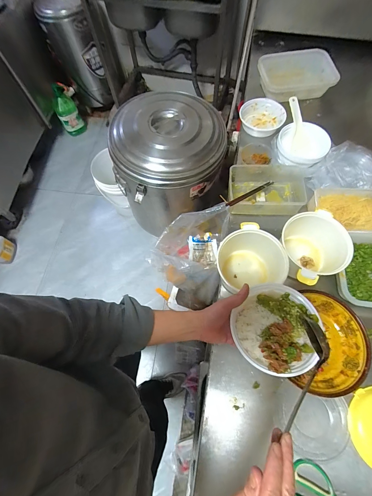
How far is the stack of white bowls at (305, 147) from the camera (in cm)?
81.3
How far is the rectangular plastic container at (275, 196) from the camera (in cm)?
76.2
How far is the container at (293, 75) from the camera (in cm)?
97.1
